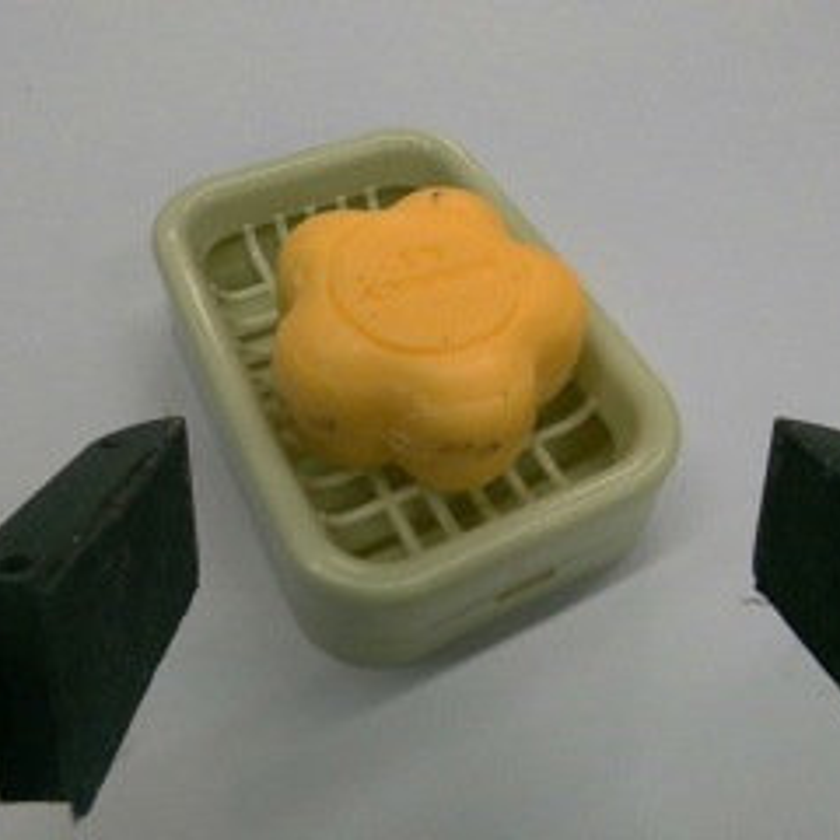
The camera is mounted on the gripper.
How much is the width of the orange flower-shaped soap? Tell me briefly.

Around 5.9cm across.

what depth is the orange flower-shaped soap at
Tell me briefly.

About 14.2cm.

